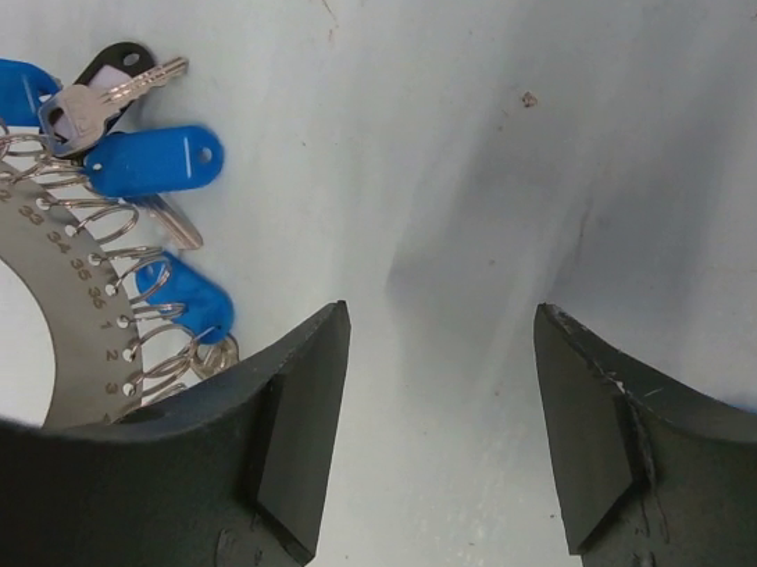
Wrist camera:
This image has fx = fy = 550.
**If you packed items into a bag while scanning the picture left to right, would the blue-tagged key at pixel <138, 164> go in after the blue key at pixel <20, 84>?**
yes

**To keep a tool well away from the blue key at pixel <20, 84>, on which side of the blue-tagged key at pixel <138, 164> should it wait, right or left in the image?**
right

